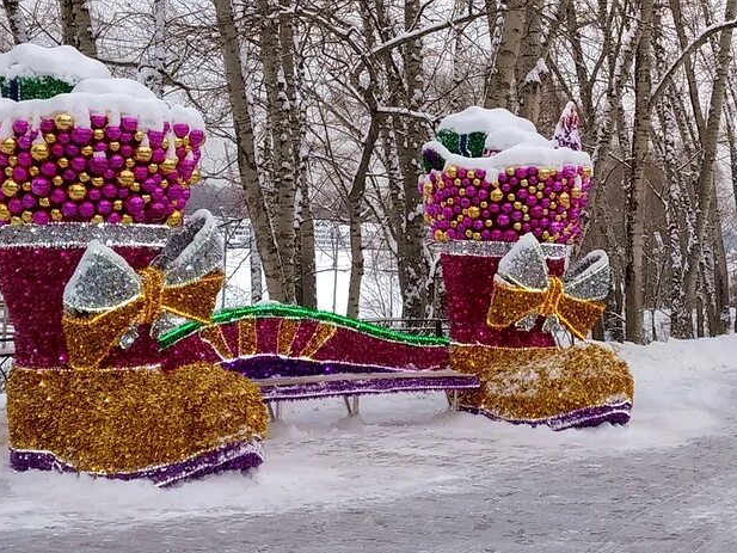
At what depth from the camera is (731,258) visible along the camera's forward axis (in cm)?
5285

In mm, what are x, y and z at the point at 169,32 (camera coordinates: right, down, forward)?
(-2380, -2914, 11797)

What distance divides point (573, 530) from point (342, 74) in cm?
1075

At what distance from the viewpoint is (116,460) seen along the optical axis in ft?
19.1

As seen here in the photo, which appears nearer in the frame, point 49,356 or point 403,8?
point 49,356

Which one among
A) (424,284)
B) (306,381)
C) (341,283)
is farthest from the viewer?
(341,283)

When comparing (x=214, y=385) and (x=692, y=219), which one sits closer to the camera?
(x=214, y=385)

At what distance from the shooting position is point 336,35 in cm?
1136

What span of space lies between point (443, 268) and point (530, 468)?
2592 mm

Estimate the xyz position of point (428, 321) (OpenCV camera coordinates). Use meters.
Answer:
(0.77, 0.59, 12.49)

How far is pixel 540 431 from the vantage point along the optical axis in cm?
794

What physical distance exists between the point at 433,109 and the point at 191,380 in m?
10.7

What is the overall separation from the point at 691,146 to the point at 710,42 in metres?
5.43

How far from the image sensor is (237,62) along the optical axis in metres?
10.4

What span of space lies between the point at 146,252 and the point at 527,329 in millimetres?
3518

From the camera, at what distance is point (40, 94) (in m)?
6.35

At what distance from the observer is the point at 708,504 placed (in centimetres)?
578

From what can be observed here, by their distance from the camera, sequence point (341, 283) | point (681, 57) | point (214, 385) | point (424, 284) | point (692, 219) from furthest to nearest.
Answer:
point (341, 283) → point (692, 219) → point (424, 284) → point (681, 57) → point (214, 385)

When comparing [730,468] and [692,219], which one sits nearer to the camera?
[730,468]

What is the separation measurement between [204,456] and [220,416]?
0.84 feet

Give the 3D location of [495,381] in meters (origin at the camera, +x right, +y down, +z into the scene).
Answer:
(1.10, 0.91, 8.38)

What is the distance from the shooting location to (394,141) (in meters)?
16.6

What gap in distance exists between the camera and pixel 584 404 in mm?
7951
